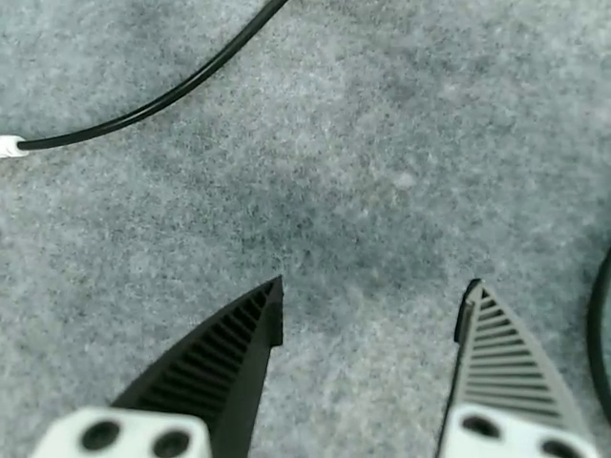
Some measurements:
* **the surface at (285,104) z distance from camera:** 15.7 centimetres
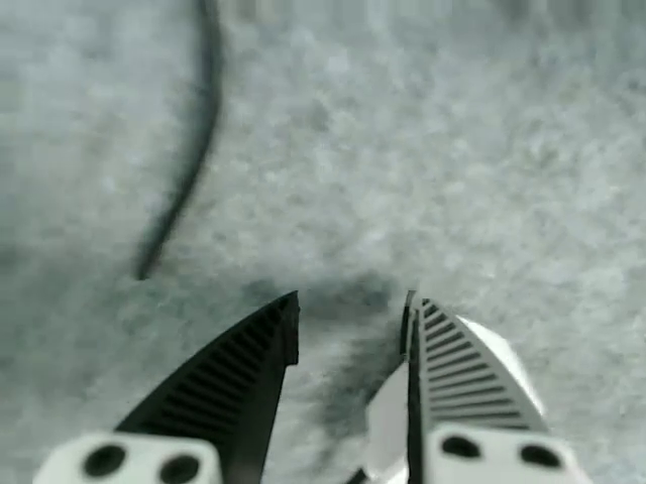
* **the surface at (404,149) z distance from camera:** 10.6 centimetres
